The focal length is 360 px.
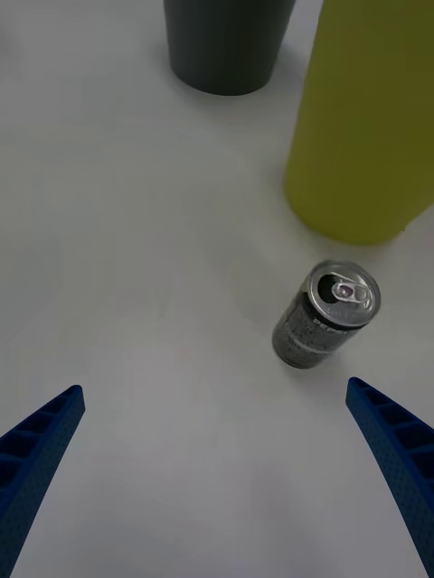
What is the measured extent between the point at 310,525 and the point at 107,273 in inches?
10.54

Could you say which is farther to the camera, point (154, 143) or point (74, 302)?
point (154, 143)

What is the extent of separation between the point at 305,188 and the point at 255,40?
0.219m

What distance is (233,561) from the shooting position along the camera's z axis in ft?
0.790

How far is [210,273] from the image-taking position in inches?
13.94

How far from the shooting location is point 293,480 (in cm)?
27.1

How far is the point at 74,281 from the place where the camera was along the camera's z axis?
1.075 ft

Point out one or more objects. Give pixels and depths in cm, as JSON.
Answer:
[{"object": "green bin", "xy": [363, 135], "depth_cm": 27.8}, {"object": "can", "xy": [322, 316], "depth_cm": 23.4}]

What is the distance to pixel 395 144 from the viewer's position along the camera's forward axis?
270 mm

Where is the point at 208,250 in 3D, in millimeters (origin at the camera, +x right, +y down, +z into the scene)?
(-5, -42, 367)

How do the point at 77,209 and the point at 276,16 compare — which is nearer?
the point at 77,209

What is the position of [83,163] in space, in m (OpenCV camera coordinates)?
(-0.147, -0.147, 0.402)

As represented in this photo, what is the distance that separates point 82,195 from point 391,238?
0.346m

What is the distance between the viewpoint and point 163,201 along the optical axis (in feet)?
1.283

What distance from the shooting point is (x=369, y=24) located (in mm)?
221

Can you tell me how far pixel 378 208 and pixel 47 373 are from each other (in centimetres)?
32.9

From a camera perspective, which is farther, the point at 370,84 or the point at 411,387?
the point at 411,387

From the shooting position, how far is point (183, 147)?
1.437 ft
